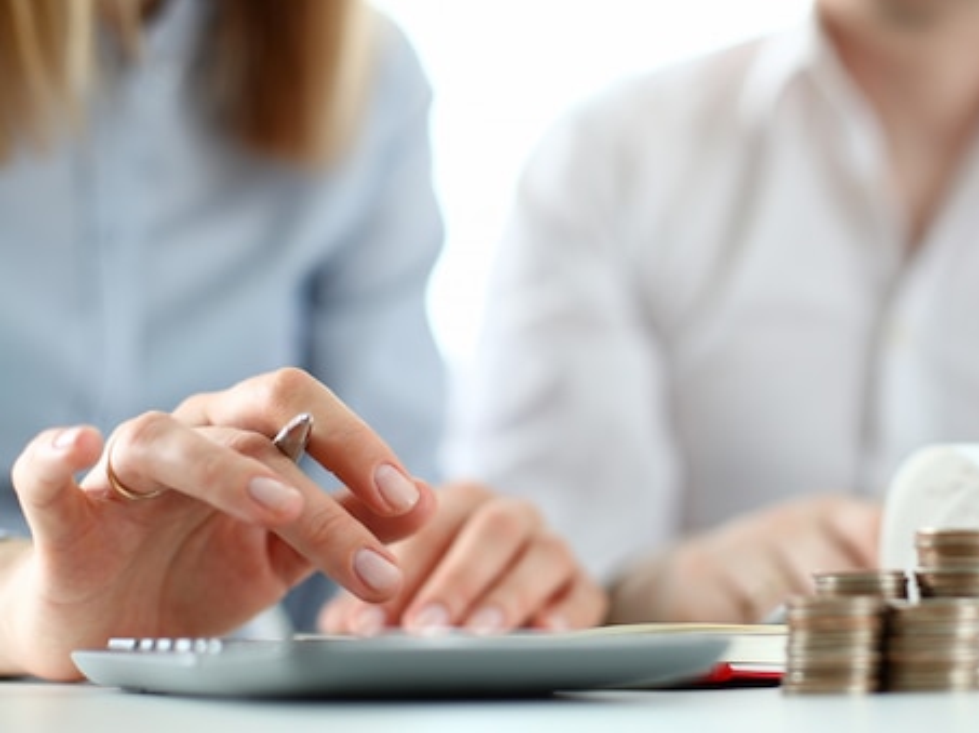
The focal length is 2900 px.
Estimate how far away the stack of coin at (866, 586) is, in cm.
72.4
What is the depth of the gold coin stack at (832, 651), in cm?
70.1
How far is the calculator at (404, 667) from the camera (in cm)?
66.8
